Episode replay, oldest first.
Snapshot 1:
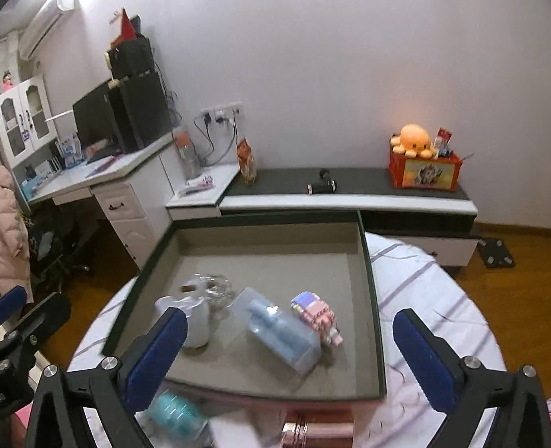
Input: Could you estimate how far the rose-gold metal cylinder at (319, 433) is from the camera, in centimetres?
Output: 13.0 centimeters
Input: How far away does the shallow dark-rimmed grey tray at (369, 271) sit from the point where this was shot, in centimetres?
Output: 23.4 centimeters
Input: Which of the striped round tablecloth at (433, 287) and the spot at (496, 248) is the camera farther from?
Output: the spot at (496, 248)
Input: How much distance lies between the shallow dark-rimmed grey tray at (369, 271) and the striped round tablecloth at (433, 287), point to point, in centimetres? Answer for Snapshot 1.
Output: 10.4 centimeters
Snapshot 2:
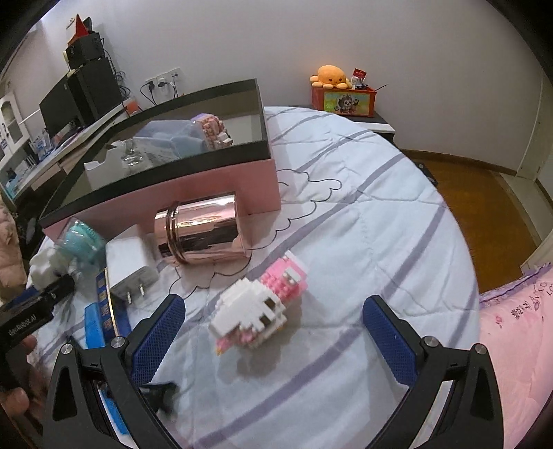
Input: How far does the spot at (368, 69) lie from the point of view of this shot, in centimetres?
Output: 86.0 centimeters
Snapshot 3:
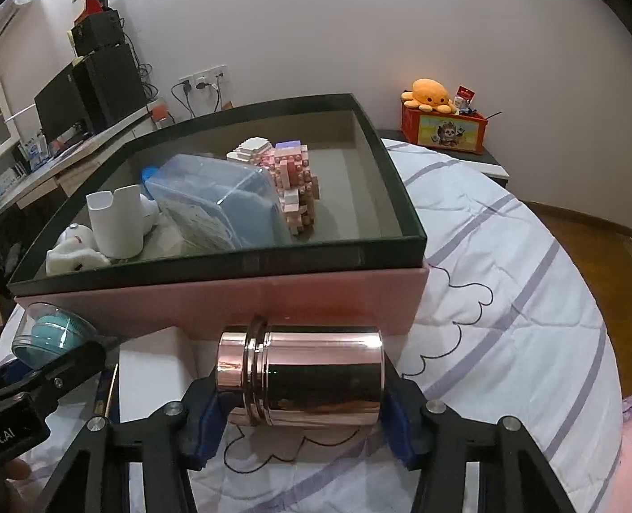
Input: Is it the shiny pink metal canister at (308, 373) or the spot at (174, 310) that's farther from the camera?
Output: the spot at (174, 310)
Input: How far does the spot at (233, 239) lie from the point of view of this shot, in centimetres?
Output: 12.4 centimeters
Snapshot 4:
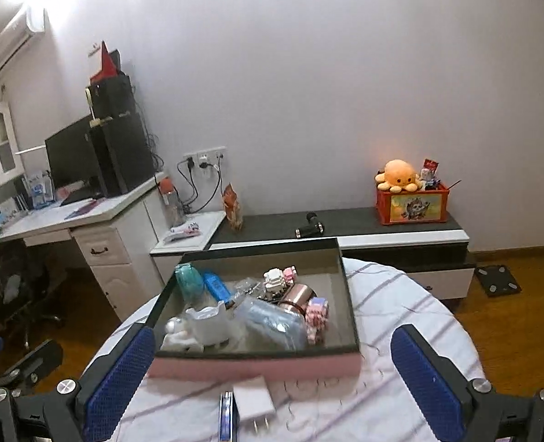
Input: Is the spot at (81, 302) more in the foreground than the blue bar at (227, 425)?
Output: no
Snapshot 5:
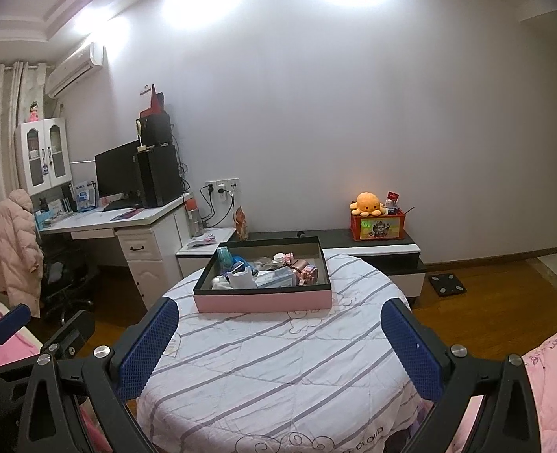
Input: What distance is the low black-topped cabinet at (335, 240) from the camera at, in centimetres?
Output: 144.1 centimeters
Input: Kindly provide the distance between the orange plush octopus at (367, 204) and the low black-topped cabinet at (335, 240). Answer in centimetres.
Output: 29.5 centimeters
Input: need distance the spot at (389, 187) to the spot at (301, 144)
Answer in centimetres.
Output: 64.5 centimeters
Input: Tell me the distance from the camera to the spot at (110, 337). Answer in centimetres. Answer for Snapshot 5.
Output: 123.2 centimeters
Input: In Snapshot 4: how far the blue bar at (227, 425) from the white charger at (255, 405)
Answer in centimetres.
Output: 3.8 centimeters
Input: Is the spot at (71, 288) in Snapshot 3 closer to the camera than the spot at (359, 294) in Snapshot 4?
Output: yes
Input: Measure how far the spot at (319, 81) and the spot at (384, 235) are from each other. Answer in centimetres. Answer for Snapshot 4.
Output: 74.8 centimeters
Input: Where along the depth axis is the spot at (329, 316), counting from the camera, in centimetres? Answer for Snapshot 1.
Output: 20.2 centimeters
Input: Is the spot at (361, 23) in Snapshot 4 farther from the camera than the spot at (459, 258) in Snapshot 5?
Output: no
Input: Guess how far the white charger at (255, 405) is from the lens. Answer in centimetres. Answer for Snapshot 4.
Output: 25.3 centimeters
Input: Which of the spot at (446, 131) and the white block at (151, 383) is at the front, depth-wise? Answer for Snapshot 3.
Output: the white block at (151, 383)
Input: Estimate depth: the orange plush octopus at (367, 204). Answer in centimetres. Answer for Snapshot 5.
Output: 133.7 centimeters
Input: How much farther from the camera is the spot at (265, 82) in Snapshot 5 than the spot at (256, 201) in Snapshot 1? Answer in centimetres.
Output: 27.1 centimeters
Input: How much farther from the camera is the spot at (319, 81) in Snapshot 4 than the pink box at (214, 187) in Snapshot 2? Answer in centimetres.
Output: 103.8 centimeters
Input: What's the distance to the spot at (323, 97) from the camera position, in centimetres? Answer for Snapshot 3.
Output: 25.1 centimeters
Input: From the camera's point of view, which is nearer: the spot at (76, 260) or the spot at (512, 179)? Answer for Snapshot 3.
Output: the spot at (76, 260)
